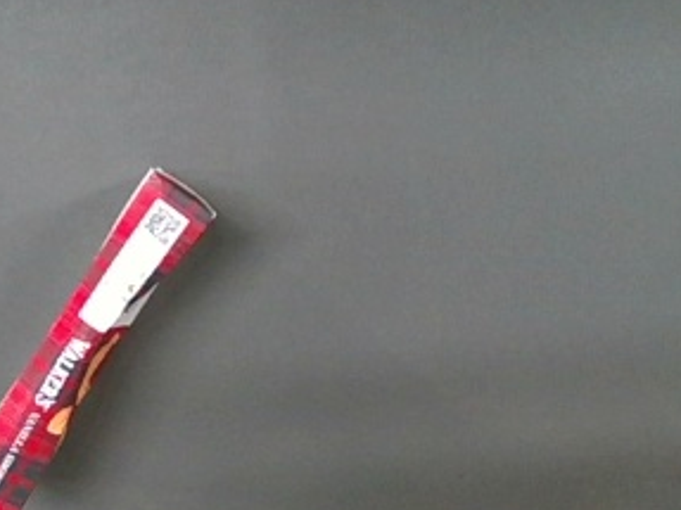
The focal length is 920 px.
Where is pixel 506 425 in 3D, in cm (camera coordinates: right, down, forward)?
(10.4, 11.0, 60.6)

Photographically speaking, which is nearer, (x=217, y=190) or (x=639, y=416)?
(x=217, y=190)

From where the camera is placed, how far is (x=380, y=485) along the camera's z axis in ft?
1.96

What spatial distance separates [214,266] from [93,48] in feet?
0.49

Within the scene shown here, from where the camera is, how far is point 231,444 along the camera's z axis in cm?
57.7

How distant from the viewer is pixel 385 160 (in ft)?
1.89

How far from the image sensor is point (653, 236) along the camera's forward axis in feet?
2.00

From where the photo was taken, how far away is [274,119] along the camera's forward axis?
563 millimetres

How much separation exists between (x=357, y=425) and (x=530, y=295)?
134 millimetres

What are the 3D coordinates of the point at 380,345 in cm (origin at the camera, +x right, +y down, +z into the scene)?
(2.4, 5.7, 58.7)

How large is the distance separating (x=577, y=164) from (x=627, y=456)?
19.0 cm

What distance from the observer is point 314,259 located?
1.884 feet

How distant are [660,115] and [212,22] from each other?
277 mm

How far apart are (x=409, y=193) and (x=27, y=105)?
0.24m

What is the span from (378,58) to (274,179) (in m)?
0.09

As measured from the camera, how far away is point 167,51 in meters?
0.55

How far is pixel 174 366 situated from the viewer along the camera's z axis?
56.6 centimetres

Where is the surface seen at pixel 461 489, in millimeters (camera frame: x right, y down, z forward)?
(77, 152, 606)

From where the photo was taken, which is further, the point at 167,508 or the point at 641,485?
the point at 641,485

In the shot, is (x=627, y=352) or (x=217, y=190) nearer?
(x=217, y=190)

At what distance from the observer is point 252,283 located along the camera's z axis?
1.866ft
